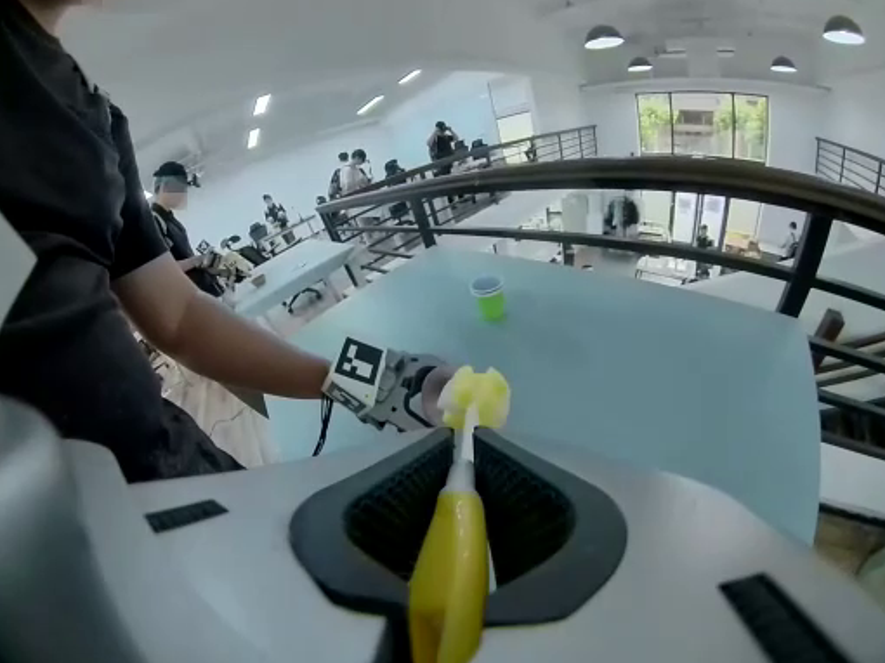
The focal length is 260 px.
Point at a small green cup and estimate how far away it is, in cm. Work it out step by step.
Pixel: (488, 301)
Opposite edges: (487, 276), (487, 320)
Span in the image = 320 - 276 = 44 px
True span ≈ 9.5 cm
Distance = focal length * true span / span in the image = 260 * 9.5 / 44 = 56.1 cm
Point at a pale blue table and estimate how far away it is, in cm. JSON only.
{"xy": [655, 365], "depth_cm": 37.8}
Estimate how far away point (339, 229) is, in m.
2.020
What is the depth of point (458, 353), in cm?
52.3
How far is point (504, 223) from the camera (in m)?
3.826
